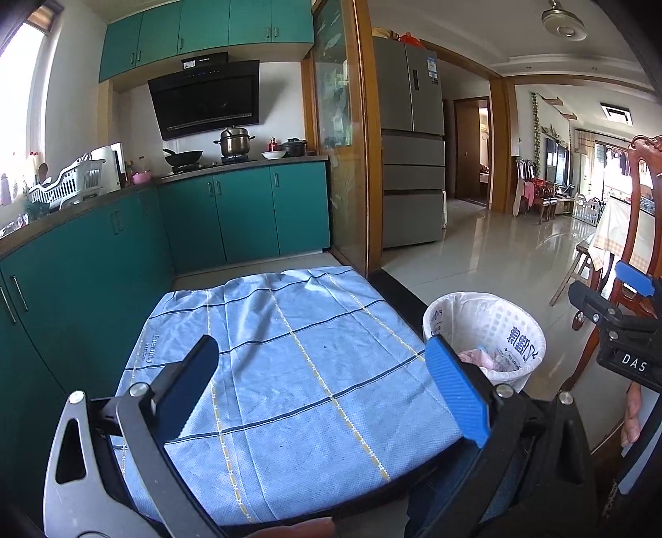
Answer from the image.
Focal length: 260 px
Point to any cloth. x=290, y=373
